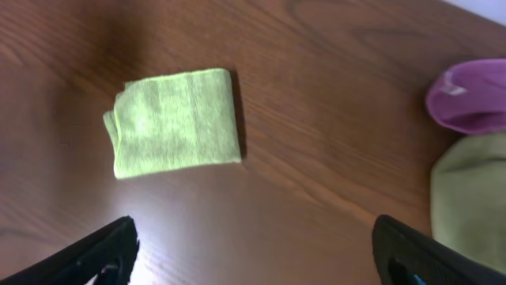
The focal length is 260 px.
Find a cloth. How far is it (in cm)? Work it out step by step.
Location: (169, 122)
Edges: (108, 132), (234, 114)
Apparent size = √((234 - 108)² + (132 - 114)²) = 127 px
Actual size ≈ 15.8 cm
Depth = focal length × actual size / apparent size = 260 × 15.8 / 127 = 32.3 cm
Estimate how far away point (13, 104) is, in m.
0.342
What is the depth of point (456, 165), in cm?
32.0
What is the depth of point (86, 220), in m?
0.321
